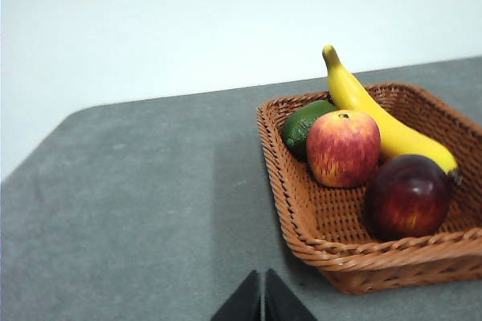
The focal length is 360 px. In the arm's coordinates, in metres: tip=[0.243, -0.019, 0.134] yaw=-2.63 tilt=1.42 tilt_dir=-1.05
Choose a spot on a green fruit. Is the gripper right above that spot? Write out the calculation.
Green fruit: pixel (304, 124)
Going straight down, the gripper lands: below the picture
Offset right in the picture ~ 0.040 m
Offset up in the picture ~ 0.277 m
Picture right, in the arm's axes = (cos(yaw), sin(yaw)) = (cos(-2.63), sin(-2.63)) = (-0.872, -0.490)
Picture up, in the arm's axes = (-sin(yaw), cos(yaw)) = (0.490, -0.872)
Move = offset right * picture right + offset up * picture up = 0.040 * (-0.872, -0.490) + 0.277 * (0.490, -0.872) = (0.101, -0.261) m
New position = tip + move = (0.243, -0.019) + (0.101, -0.261) = (0.344, -0.280) m
Length of the move = sqrt(0.101**2 + (-0.261)**2) = 0.280 m
Lined up (within 0.02 m)? 0.280 >= 0.02, so no
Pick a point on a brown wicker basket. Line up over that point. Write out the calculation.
Brown wicker basket: pixel (322, 232)
Going straight down, the gripper lands: below the picture
Offset right in the picture ~ 0.040 m
Offset up in the picture ~ 0.157 m
Picture right, in the arm's axes = (cos(yaw), sin(yaw)) = (cos(-2.63), sin(-2.63)) = (-0.872, -0.490)
Picture up, in the arm's axes = (-sin(yaw), cos(yaw)) = (0.490, -0.872)
Move = offset right * picture right + offset up * picture up = 0.040 * (-0.872, -0.490) + 0.157 * (0.490, -0.872) = (0.042, -0.157) m
New position = tip + move = (0.243, -0.019) + (0.042, -0.157) = (0.285, -0.176) m
Length of the move = sqrt(0.042**2 + (-0.157)**2) = 0.163 m
Lined up to begin with (within 0.02 m)? 0.163 >= 0.02, so no
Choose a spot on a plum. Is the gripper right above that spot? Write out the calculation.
Plum: pixel (406, 197)
Going straight down, the gripper lands: below the picture
Offset right in the picture ~ 0.095 m
Offset up in the picture ~ 0.128 m
Picture right, in the arm's axes = (cos(yaw), sin(yaw)) = (cos(-2.63), sin(-2.63)) = (-0.872, -0.490)
Picture up, in the arm's axes = (-sin(yaw), cos(yaw)) = (0.490, -0.872)
Move = offset right * picture right + offset up * picture up = 0.095 * (-0.872, -0.490) + 0.128 * (0.490, -0.872) = (-0.020, -0.158) m
New position = tip + move = (0.243, -0.019) + (-0.020, -0.158) = (0.223, -0.177) m
Length of the move = sqrt((-0.020)**2 + (-0.158)**2) = 0.159 m
Lined up (within 0.02 m)? 0.159 >= 0.02, so no
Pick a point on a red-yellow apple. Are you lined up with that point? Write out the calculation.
Red-yellow apple: pixel (343, 148)
Going straight down, the gripper lands: below the picture
Offset right in the picture ~ 0.067 m
Offset up in the picture ~ 0.207 m
Picture right, in the arm's axes = (cos(yaw), sin(yaw)) = (cos(-2.63), sin(-2.63)) = (-0.872, -0.490)
Picture up, in the arm's axes = (-sin(yaw), cos(yaw)) = (0.490, -0.872)
Move = offset right * picture right + offset up * picture up = 0.067 * (-0.872, -0.490) + 0.207 * (0.490, -0.872) = (0.043, -0.213) m
New position = tip + move = (0.243, -0.019) + (0.043, -0.213) = (0.286, -0.232) m
Length of the move = sqrt(0.043**2 + (-0.213)**2) = 0.217 m
Lined up (within 0.02 m)? 0.217 >= 0.02, so no
